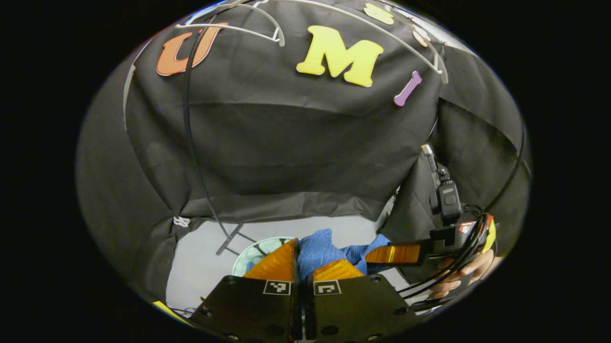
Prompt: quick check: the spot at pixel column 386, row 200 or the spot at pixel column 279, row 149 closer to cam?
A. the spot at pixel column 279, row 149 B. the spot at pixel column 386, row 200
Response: A

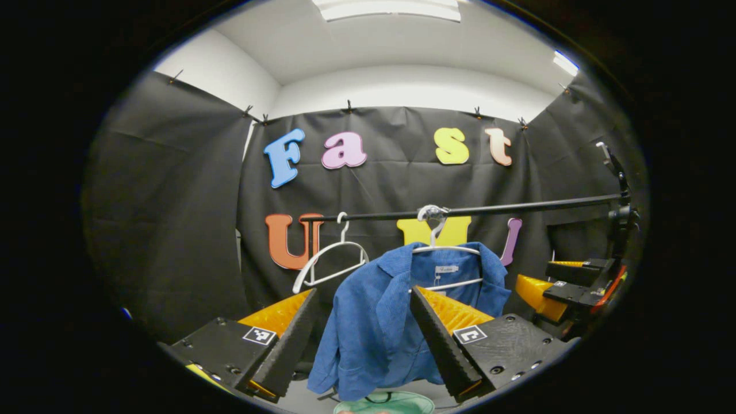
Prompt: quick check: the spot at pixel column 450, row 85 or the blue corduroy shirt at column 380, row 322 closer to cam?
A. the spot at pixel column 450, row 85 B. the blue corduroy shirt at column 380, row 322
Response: B

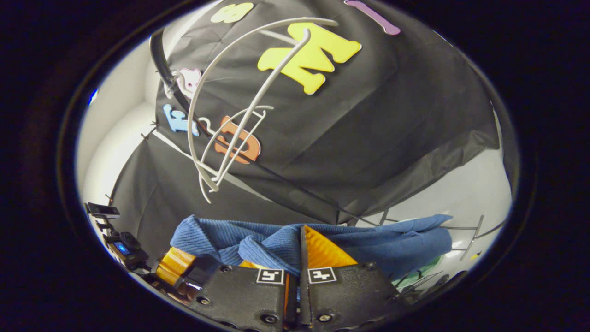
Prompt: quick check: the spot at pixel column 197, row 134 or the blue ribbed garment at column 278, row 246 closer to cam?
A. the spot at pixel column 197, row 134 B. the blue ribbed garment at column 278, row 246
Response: B

